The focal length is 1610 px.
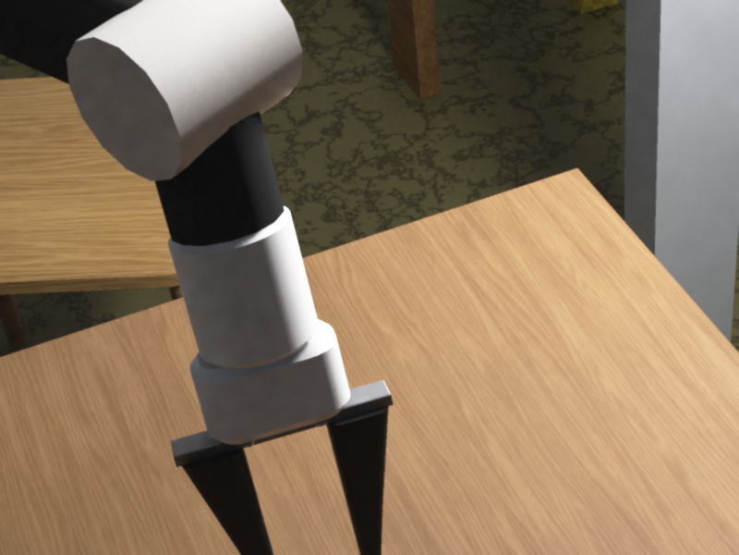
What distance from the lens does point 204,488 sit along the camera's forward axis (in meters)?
0.731

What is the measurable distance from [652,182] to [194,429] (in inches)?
40.97

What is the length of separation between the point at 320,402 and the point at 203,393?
0.170 feet

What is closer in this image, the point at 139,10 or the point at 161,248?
the point at 139,10

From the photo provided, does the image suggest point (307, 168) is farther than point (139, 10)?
Yes

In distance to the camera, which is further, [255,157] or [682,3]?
[682,3]

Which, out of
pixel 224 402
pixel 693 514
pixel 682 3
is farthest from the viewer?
pixel 682 3

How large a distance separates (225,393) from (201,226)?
0.079 metres

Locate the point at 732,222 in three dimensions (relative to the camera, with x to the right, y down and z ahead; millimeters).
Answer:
(461, -70, 2043)

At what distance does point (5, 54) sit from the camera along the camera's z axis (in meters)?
0.702

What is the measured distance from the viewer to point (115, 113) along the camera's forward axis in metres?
0.661

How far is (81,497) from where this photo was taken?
1016mm

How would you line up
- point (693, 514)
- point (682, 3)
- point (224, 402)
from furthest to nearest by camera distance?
point (682, 3), point (693, 514), point (224, 402)

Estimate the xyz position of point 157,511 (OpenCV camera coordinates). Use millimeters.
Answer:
(-132, 145, 1001)

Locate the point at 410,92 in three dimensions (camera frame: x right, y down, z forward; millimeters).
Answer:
(73, -329, 2865)

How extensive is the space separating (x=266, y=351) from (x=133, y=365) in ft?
1.393

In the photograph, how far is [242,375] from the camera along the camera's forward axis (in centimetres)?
70.7

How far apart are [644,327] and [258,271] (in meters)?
0.463

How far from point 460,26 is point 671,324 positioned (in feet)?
6.542

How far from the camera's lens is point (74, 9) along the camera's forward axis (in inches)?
26.34

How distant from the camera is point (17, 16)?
0.680 m

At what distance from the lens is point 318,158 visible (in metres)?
2.740

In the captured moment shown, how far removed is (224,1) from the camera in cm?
65.7
